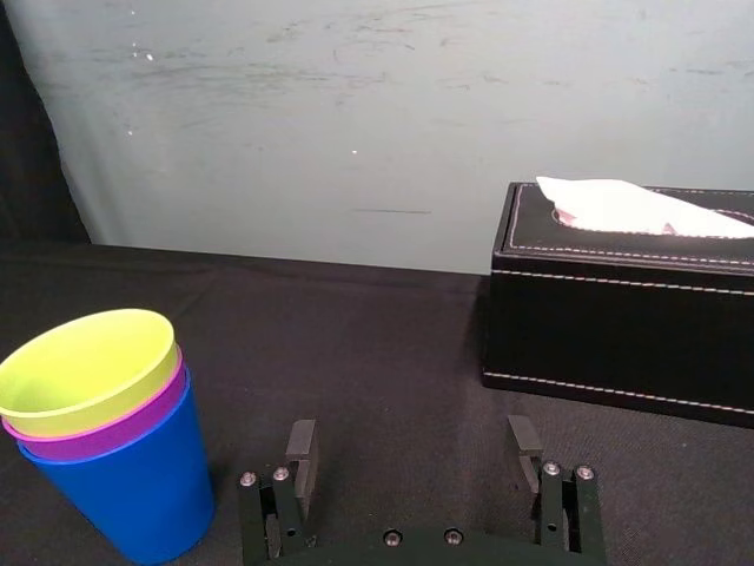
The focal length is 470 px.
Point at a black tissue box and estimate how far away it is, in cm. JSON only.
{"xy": [624, 301], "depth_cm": 24.0}
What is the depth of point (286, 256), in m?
0.805
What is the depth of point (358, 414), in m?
0.284
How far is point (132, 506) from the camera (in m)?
0.180
